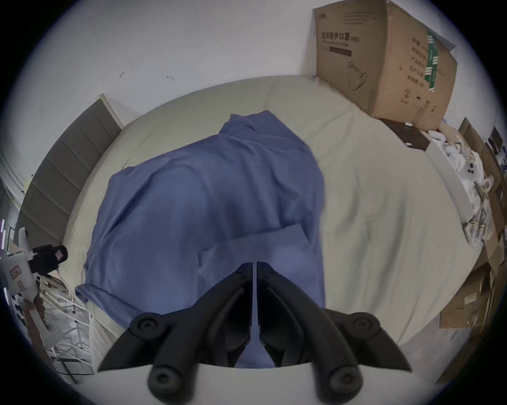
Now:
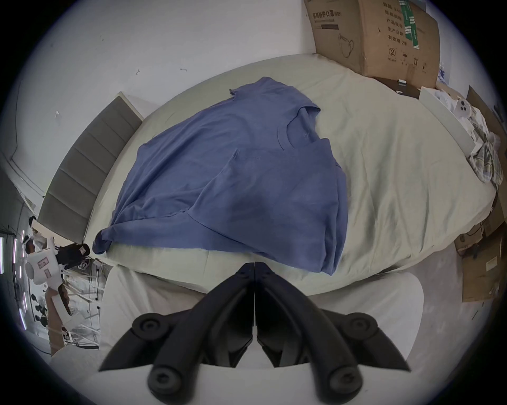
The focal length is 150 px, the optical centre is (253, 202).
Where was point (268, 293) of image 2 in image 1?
on the gripper
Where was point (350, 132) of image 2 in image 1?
[359, 222]
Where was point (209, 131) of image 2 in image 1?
[187, 186]
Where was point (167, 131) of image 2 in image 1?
[140, 164]
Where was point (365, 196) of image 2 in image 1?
hidden
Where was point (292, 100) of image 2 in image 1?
[294, 155]
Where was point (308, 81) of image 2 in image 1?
[312, 121]
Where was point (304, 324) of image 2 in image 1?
on the gripper
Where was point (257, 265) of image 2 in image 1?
on the gripper
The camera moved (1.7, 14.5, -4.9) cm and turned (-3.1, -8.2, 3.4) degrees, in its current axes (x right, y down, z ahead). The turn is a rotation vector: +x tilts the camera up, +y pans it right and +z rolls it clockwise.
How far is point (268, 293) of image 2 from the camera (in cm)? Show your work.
Match in image 1: it moves with the camera, so can't triangulate
Depth by eye ≈ 7.3 cm
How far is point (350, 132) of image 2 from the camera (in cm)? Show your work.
Match in image 1: (359, 222)
Lens distortion: too large to triangulate
Depth by eye ≈ 22.7 cm
